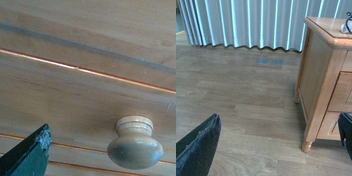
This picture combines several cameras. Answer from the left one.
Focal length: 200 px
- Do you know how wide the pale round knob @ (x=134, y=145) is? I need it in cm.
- Somewhere near 2.2 centimetres.
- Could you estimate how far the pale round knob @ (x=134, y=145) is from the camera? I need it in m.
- About 0.085 metres from the camera.
